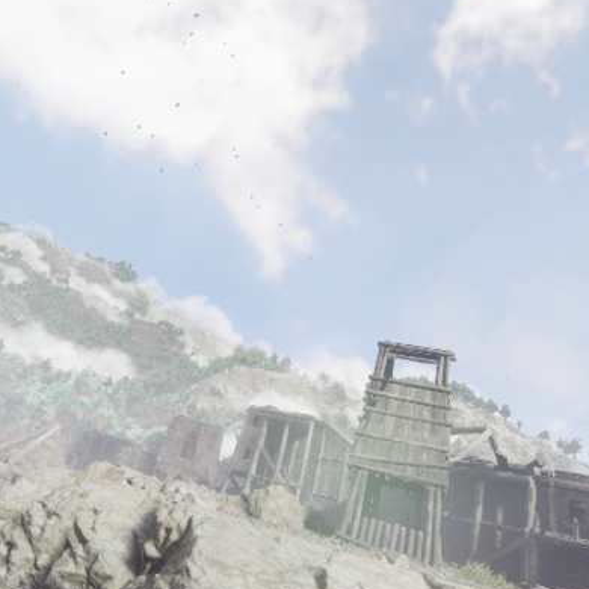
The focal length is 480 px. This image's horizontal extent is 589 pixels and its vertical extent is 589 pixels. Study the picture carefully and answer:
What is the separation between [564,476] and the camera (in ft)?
75.8

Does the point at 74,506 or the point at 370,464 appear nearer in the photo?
the point at 74,506

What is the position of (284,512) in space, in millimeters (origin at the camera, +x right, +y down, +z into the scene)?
(-377, 8324, 18032)

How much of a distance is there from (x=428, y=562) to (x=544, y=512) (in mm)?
10281

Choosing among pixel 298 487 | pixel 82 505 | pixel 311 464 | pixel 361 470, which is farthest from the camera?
pixel 311 464

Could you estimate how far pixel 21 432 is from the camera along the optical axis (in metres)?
50.4

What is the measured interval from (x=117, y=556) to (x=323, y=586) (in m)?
5.53

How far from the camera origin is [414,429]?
767 inches

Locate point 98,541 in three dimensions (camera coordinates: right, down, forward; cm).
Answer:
(-521, 666, 1271)

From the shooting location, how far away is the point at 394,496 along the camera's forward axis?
2825 centimetres

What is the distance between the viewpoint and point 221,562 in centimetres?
1066

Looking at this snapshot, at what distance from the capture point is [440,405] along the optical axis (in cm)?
1970

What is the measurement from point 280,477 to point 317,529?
19.6 m

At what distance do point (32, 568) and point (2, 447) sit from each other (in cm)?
2113

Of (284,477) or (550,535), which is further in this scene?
(284,477)

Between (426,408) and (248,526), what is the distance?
9606 mm

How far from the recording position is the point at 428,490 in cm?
1825

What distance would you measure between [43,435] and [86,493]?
19090mm

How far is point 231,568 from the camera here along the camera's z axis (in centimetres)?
1069

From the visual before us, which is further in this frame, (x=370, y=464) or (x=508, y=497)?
(x=508, y=497)

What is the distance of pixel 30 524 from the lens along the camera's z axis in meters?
13.6

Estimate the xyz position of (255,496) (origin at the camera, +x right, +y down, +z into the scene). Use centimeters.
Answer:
(-145, 771, 1804)

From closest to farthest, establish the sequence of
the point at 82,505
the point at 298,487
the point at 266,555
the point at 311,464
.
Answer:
the point at 266,555
the point at 82,505
the point at 298,487
the point at 311,464
